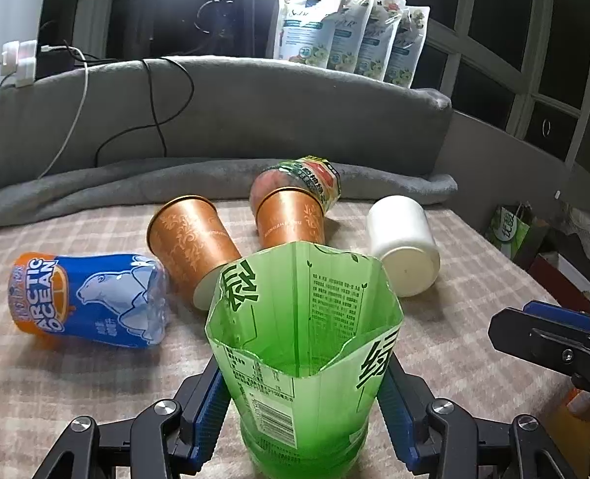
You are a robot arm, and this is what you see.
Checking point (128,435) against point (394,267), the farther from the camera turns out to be point (394,267).
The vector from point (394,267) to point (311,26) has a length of 44.6cm.
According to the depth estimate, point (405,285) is 26.0cm from the camera.
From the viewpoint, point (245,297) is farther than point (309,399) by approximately 4.0cm.
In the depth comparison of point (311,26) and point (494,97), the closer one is point (311,26).
